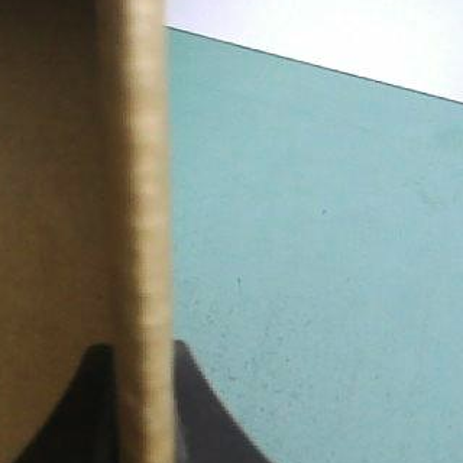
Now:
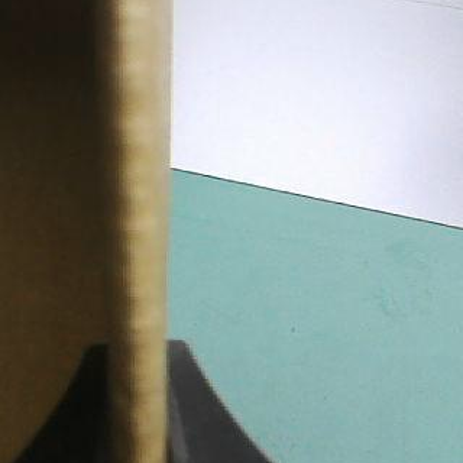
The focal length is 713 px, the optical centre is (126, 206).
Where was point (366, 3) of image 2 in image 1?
out of view
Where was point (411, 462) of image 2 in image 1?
[430, 347]
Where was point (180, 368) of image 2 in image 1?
on the gripper
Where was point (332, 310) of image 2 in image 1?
[367, 194]
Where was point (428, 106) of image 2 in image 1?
out of view
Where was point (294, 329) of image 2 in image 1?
[325, 210]
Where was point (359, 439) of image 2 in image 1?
[379, 321]
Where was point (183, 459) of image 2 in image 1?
on the gripper
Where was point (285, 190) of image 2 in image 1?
[333, 68]
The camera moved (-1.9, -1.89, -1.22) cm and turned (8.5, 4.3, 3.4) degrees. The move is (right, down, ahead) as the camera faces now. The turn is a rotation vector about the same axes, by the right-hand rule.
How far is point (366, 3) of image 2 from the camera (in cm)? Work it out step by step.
Match in image 1: out of view, so can't triangulate
Estimated depth ≈ 85.0 cm
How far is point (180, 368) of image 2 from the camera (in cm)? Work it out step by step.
Match in image 1: it moves with the camera, so can't triangulate
Estimated depth ≈ 10.8 cm
